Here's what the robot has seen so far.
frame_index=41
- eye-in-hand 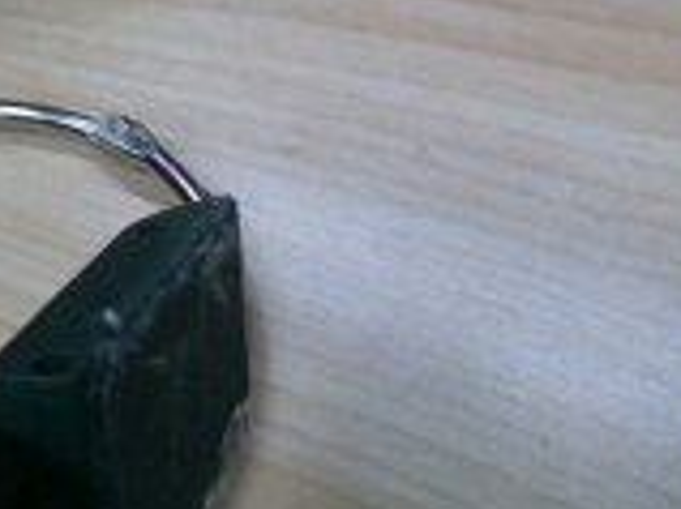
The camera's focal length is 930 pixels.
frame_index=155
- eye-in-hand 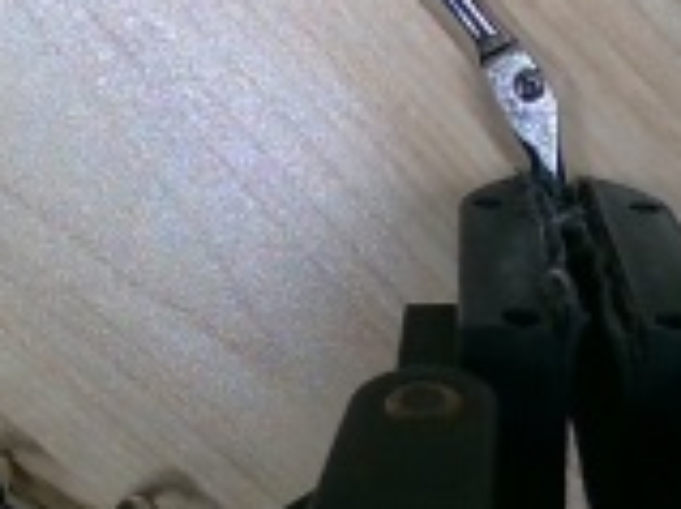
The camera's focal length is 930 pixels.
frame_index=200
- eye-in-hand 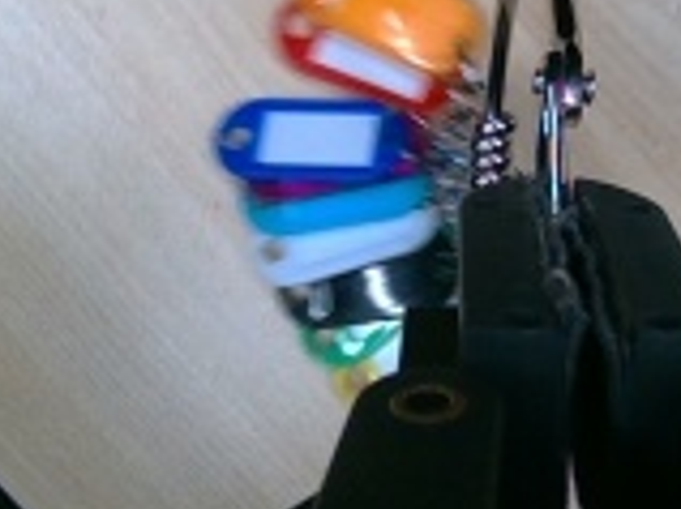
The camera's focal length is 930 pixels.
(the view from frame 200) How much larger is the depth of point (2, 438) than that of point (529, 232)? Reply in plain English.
That's about 0.168 m.
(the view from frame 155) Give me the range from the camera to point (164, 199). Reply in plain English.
I'd estimate 0.113 m.
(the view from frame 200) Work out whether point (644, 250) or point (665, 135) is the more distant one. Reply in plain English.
It's point (665, 135).
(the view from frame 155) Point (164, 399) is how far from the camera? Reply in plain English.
It's roughly 0.122 m from the lens.
